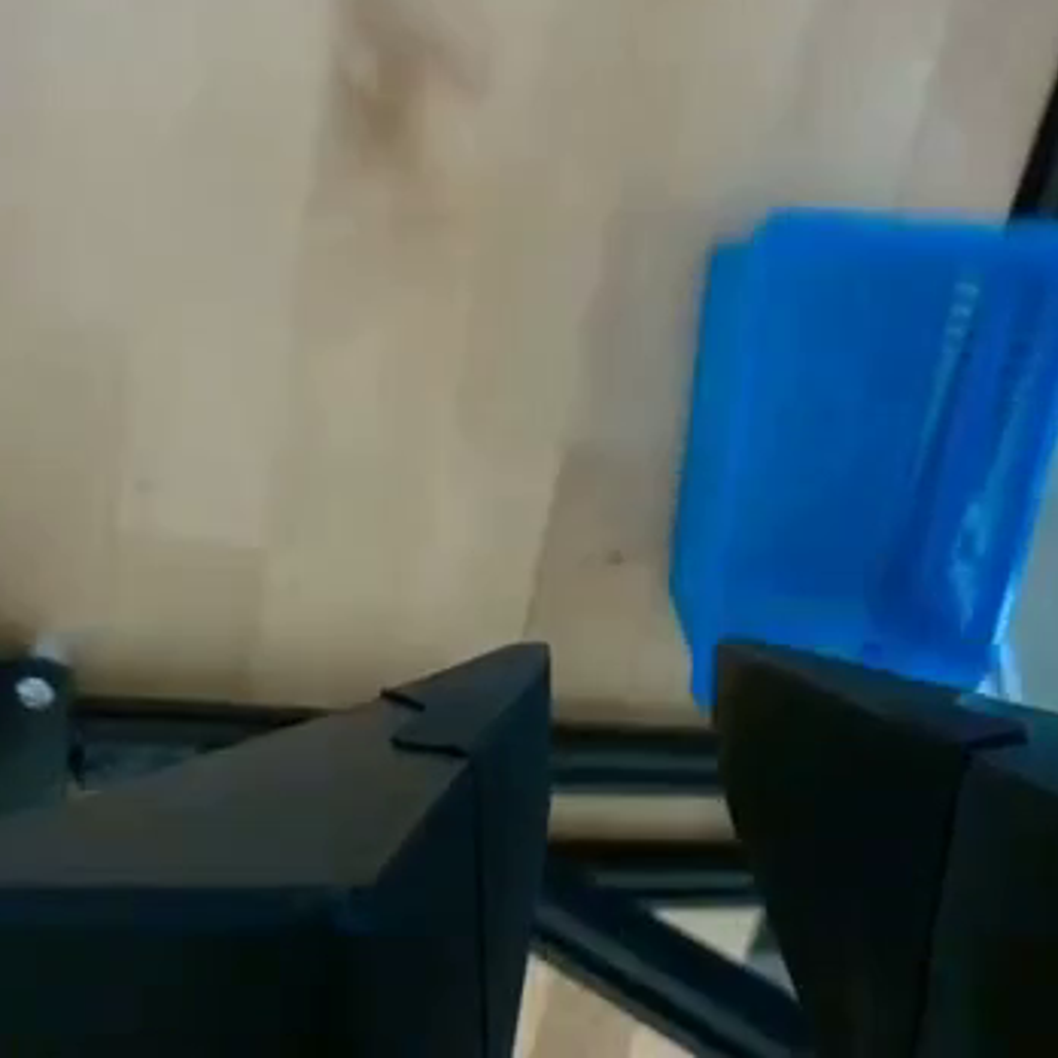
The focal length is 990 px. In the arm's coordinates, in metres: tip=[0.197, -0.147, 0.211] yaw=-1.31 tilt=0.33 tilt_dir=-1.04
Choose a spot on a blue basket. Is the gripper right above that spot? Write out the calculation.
Blue basket: at (892, 332)
Where the gripper would land: (339, 400)
Error right in the picture ≈ 0.178 m
Error up in the picture ≈ 0.020 m
Picture right, in the arm's axes = (cos(yaw), sin(yaw)) = (cos(-1.31), sin(-1.31)) = (0.258, -0.966)
Picture up, in the arm's axes = (-sin(yaw), cos(yaw)) = (0.966, 0.258)
Move = error right × picture right + error up × picture up = 0.178 × (0.258, -0.966) + 0.020 × (0.966, 0.258) = (0.065, -0.167) m
Target = tip + move = (0.197, -0.147) + (0.065, -0.167) = (0.262, -0.314) m
Distance to move = √(0.065² + (-0.167)²) = 0.179 m
Lined up (within 0.02 m)? 0.179 ≥ 0.02, so no
